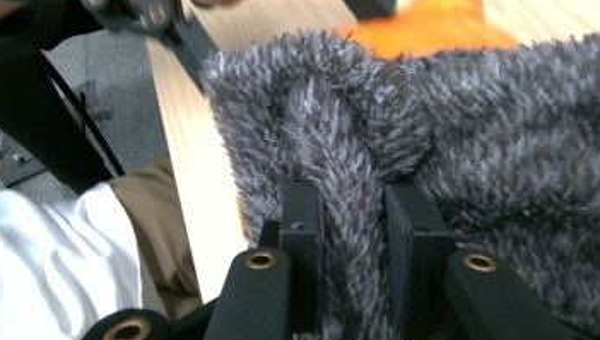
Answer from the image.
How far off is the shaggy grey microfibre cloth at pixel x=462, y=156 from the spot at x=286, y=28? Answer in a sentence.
The distance is about 24.2 cm.

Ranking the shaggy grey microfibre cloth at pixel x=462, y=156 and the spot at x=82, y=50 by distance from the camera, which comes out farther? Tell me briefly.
Farther: the spot at x=82, y=50

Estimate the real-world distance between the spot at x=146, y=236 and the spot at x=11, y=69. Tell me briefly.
Approximately 20.7 cm.

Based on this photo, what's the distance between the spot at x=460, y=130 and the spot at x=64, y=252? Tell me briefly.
Straight line: 31.6 cm.

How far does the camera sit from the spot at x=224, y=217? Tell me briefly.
22.5 cm.

